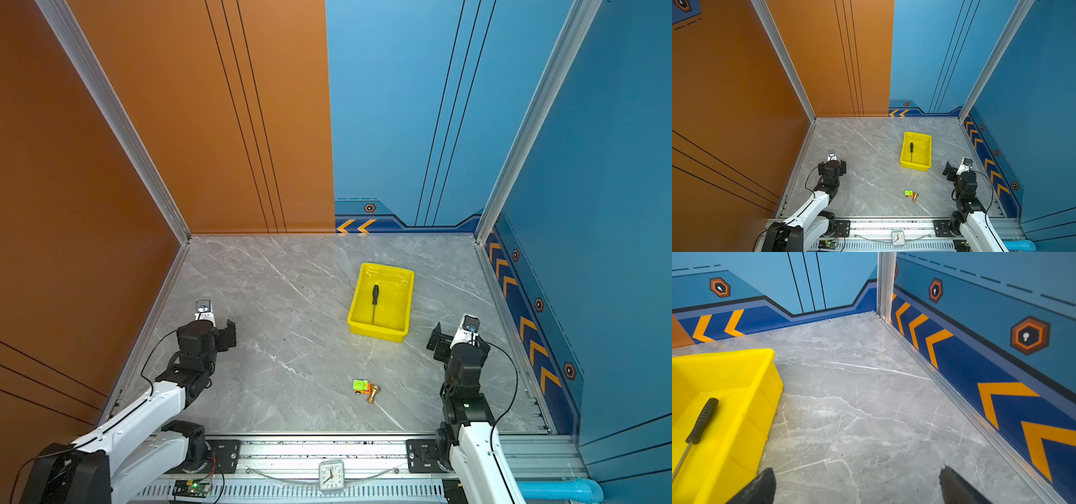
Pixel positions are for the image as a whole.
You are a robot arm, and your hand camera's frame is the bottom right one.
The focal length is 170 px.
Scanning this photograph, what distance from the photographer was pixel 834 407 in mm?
273

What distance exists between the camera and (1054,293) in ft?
0.69

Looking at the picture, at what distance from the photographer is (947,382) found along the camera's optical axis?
15.23 inches

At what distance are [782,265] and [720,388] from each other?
328mm

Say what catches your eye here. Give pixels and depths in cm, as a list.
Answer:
- yellow bin (749, 404): 18.2 cm
- screwdriver (701, 424): 22.3 cm

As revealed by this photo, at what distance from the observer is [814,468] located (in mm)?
205

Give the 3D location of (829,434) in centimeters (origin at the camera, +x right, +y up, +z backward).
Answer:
(-6.7, -7.9, -23.8)

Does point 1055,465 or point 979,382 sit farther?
point 979,382

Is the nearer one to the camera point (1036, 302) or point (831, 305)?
point (1036, 302)

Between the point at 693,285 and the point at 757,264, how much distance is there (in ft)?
0.54

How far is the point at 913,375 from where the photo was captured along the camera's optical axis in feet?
1.09

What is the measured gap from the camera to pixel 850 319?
0.51m

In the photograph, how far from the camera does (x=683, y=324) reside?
0.41 m

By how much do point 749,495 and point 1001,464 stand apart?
0.877ft

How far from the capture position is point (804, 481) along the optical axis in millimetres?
193

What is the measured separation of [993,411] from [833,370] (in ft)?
0.98

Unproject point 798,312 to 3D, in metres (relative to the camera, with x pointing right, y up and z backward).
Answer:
(-0.237, 0.189, -0.505)

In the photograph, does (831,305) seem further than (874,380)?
Yes
